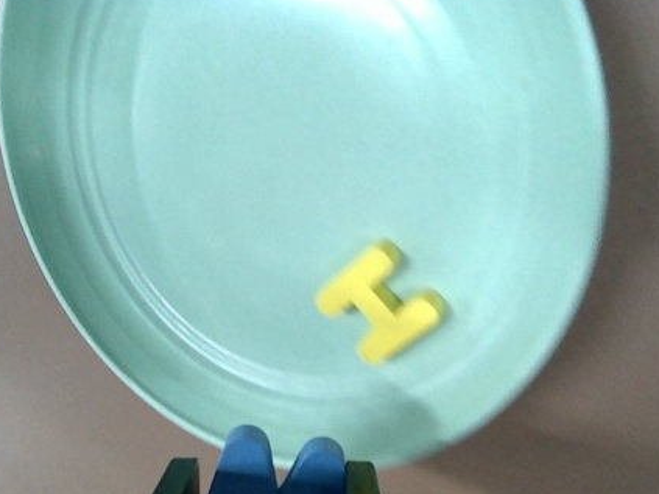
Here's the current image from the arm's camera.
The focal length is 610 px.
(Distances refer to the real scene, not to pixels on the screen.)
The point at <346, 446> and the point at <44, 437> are 19.1 cm apart.
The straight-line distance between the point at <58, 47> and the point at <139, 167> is 4.6 cm.
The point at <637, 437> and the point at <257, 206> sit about 13.6 cm from each other.
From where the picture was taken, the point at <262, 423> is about 21.8 cm away.
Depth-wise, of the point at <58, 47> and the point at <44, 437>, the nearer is the point at <58, 47>.
